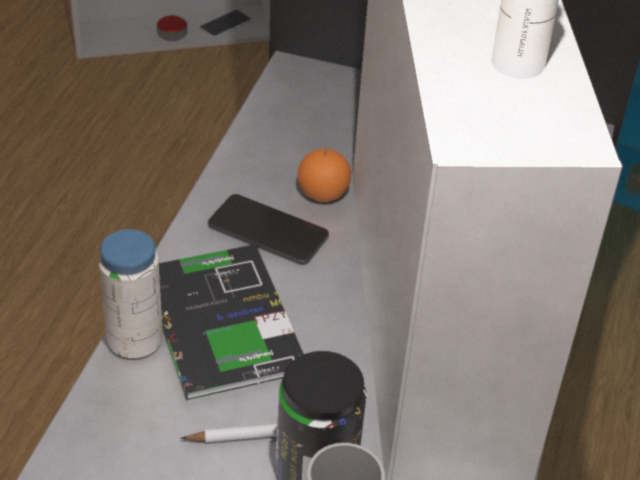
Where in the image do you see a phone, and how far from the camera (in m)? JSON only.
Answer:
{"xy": [268, 229], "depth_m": 1.596}

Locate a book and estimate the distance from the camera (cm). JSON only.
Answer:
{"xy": [224, 322], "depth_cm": 146.6}

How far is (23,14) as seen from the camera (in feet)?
11.514

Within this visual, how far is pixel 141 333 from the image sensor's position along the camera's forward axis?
140.2 centimetres

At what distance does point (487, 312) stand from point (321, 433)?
21.5 cm

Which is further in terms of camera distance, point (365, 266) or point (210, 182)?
point (210, 182)

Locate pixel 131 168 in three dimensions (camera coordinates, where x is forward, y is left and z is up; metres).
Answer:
(3.036, 0.466, 0.177)

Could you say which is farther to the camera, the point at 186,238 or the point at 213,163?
the point at 213,163

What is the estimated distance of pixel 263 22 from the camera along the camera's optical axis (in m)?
3.512

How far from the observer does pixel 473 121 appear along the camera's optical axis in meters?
1.050

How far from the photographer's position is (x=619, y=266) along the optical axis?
286.4 cm

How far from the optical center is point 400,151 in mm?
1203

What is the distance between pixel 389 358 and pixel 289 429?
135mm

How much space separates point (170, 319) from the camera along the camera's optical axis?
1.466 metres

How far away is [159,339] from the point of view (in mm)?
1436

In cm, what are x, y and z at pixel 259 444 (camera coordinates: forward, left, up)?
(135.2, 6.7, -22.5)

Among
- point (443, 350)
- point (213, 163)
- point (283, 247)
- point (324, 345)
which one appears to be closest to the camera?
point (443, 350)

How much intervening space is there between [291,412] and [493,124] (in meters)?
0.363

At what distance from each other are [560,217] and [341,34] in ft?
2.854
